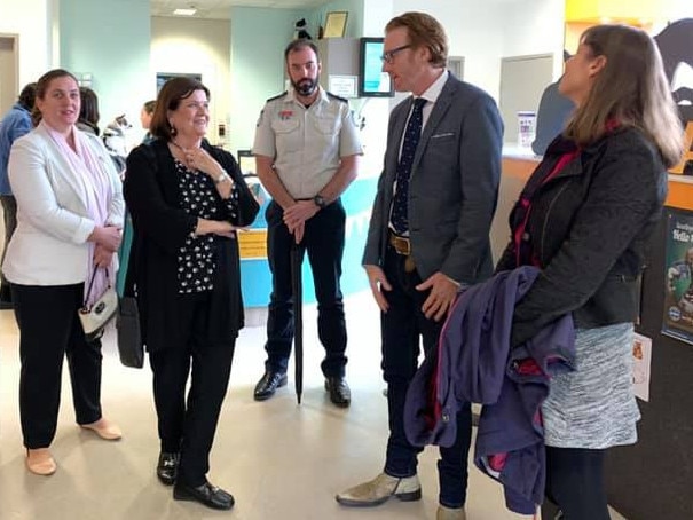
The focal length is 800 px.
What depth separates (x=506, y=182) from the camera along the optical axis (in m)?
3.15

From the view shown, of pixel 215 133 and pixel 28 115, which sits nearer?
pixel 28 115

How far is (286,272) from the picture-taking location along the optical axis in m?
3.72

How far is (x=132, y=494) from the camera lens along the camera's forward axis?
2.75m

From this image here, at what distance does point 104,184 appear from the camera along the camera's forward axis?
300 cm

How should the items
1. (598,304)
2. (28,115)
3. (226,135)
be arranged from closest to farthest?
(598,304) < (28,115) < (226,135)

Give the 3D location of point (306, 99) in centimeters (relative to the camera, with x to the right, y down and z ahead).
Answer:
(-18, -73, 363)

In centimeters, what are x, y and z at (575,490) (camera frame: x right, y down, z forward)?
(50, 51, 175)

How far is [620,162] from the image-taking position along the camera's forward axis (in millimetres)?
1595

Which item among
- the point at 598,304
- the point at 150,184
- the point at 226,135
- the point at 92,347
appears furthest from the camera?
the point at 226,135

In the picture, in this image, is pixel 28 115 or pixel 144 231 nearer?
pixel 144 231

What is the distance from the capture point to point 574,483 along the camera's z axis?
5.75ft

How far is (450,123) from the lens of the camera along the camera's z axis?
235 cm

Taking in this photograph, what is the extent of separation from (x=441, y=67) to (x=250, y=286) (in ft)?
9.13

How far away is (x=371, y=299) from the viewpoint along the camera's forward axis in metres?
5.81

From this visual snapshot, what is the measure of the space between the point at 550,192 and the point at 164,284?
1312 mm

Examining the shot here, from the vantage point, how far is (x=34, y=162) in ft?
8.94

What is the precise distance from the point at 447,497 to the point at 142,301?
116cm

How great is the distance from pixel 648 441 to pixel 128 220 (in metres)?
1.80

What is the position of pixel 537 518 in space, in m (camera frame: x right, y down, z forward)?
(0.54, 0.72, 2.23)

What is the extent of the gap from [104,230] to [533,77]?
7161 mm

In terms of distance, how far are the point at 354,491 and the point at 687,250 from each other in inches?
52.3

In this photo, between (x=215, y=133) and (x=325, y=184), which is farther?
(x=215, y=133)
